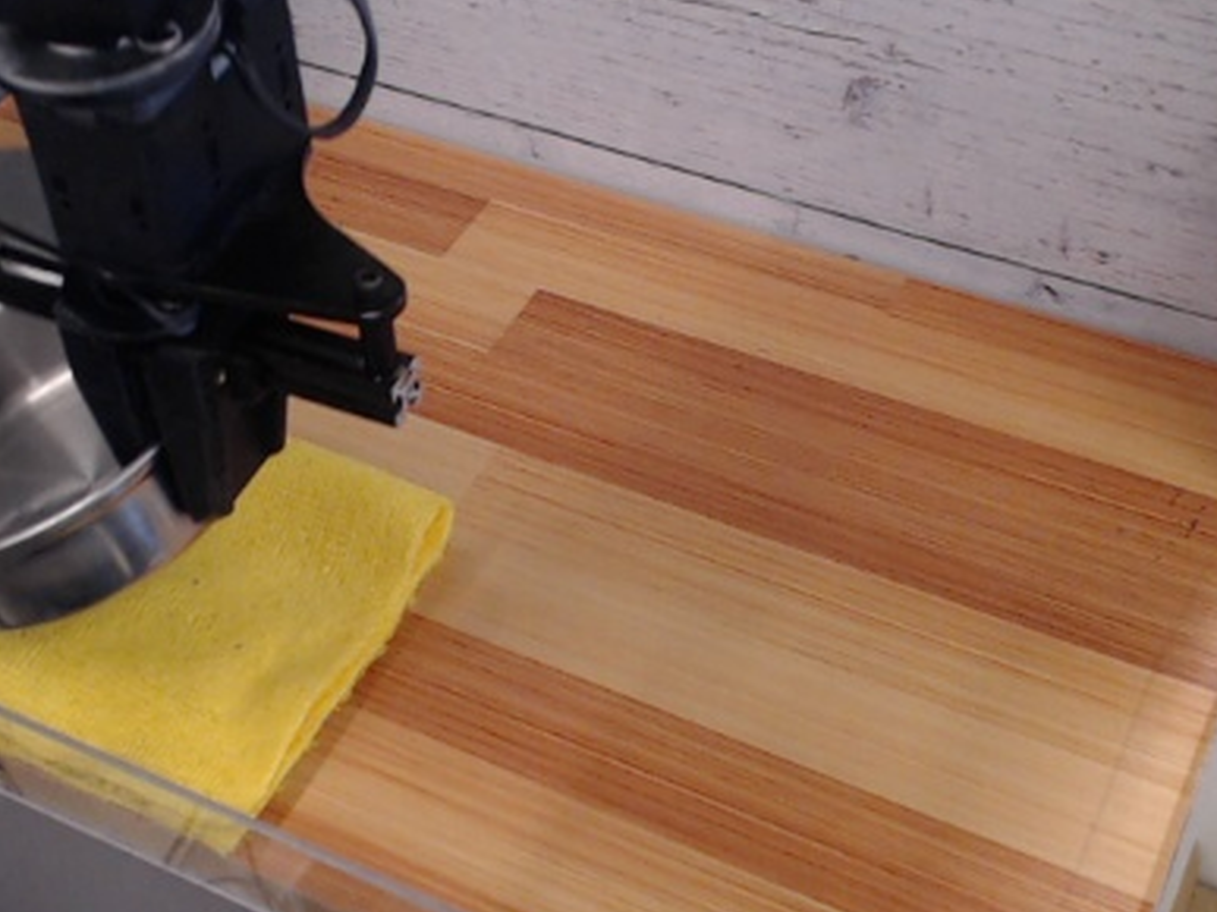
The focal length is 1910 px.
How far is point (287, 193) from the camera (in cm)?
35.1
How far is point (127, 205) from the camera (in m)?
0.329
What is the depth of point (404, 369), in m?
0.346
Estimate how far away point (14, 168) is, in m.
0.362
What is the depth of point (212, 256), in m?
0.341
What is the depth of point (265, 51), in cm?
34.0
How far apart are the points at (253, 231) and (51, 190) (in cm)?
3.6
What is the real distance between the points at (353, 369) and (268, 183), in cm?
4.0
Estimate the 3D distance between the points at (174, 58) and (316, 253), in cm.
4.7
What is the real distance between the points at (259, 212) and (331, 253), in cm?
1.9
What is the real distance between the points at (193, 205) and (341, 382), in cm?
4.1
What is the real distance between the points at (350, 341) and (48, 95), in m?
0.073
